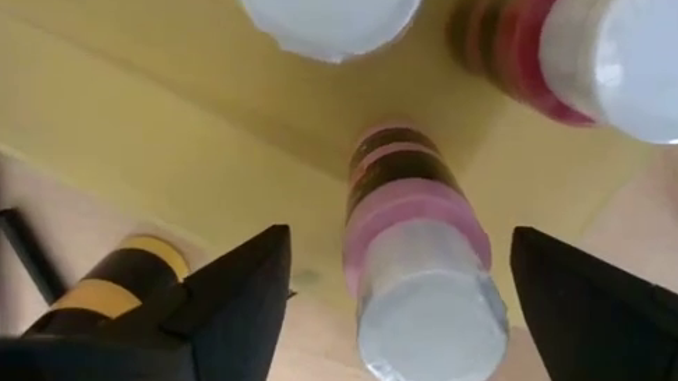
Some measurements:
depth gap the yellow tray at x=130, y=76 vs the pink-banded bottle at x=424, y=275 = 9.1 cm
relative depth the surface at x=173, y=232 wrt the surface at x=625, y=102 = 12.4 cm
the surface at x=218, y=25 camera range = 15.8 cm
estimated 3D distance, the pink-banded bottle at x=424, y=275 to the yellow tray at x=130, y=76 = 13.9 cm
